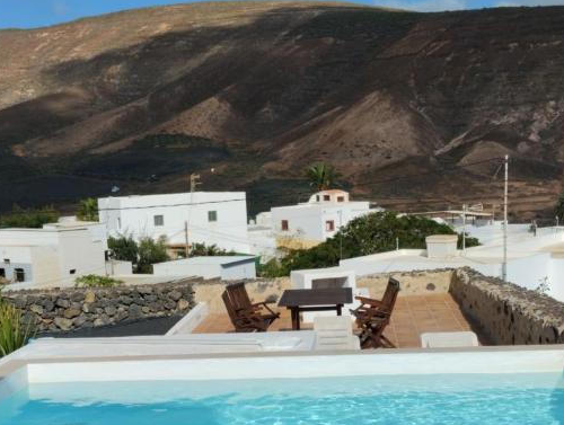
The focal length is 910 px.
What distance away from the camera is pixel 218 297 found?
14.9m

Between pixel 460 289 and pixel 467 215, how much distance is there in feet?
112

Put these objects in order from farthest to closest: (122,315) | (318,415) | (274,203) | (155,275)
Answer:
(274,203)
(155,275)
(122,315)
(318,415)

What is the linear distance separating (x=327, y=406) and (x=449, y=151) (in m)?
70.9

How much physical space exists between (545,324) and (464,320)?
4.03 metres

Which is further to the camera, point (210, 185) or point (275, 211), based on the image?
point (210, 185)

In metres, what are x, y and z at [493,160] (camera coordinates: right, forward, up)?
(15.96, 70.24, 3.86)

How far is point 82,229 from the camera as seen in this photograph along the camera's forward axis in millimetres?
31442

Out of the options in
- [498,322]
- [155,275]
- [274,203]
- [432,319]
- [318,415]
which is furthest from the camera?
[274,203]

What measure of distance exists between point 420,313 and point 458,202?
47755mm

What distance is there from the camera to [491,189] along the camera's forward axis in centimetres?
6201

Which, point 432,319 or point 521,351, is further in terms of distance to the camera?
point 432,319

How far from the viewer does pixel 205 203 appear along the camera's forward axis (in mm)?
45832

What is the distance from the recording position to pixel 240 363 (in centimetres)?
684

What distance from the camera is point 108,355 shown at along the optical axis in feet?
25.3

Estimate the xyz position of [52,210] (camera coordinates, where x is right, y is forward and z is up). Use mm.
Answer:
(-15887, 62712, 154)

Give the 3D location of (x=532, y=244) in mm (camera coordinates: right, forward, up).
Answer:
(6997, 25794, -902)

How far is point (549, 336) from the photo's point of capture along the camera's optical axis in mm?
7963

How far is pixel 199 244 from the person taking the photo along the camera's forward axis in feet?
146

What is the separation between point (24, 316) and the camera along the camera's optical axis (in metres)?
13.6

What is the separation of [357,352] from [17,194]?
71531 mm

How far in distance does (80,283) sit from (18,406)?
718 inches

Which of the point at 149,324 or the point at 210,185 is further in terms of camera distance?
the point at 210,185
